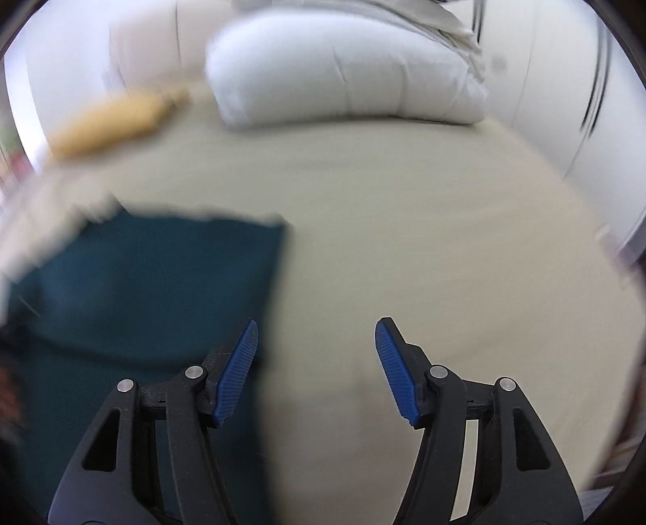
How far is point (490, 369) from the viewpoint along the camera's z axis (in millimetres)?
130

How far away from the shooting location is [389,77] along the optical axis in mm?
327

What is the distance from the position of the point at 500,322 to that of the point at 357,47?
0.397 meters

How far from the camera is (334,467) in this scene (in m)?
0.102

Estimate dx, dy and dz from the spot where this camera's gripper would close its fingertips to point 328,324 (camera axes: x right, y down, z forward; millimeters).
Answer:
(5, 4, 28)

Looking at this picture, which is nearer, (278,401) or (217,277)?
(278,401)

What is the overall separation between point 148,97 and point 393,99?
61.5 centimetres

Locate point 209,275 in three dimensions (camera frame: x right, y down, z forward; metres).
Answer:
(-0.083, 0.010, 0.180)

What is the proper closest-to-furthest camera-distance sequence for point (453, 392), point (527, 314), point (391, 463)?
point (453, 392), point (391, 463), point (527, 314)

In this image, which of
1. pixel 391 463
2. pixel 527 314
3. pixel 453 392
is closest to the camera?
pixel 453 392

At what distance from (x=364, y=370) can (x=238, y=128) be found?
0.401 m

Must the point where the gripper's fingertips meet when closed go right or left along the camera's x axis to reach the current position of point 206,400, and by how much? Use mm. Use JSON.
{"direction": "left", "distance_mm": 36}

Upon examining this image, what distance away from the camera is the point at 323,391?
13.0 centimetres

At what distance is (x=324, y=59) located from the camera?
0.936 feet

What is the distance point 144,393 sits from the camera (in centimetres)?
6.3

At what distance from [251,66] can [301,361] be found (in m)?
0.373

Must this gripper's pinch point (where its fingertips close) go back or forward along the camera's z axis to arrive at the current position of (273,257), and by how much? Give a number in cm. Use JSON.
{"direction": "forward", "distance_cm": 6.1}

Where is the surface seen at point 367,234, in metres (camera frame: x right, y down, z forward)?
(0.040, -0.023, 0.205)

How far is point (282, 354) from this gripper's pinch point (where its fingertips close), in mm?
34

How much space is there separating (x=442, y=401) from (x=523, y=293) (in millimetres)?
175

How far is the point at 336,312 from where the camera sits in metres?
0.163

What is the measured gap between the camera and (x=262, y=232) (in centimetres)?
20.7

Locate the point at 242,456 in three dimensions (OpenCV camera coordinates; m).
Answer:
(-0.042, 0.108, 0.104)

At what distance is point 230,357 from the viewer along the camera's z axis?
8.3 cm

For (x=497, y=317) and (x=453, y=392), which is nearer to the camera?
(x=453, y=392)

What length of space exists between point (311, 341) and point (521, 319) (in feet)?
0.545
